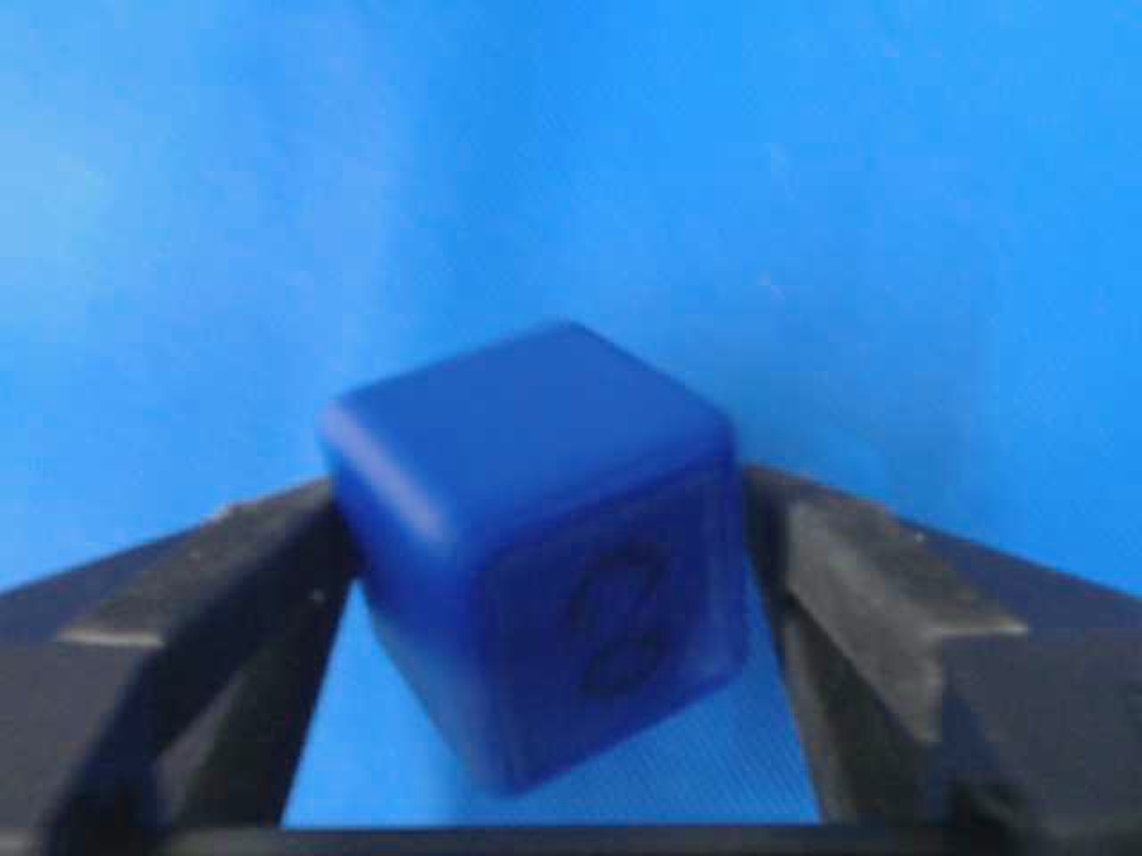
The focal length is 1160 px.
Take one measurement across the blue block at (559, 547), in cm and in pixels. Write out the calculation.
Actual span: about 4.9 cm
Edge pixels: (494, 345), (621, 739)
Span in the image = sqrt((621 - 494)^2 + (739 - 345)^2) = 414 px
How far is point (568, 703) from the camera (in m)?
0.122
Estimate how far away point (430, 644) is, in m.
0.123
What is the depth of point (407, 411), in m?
0.129
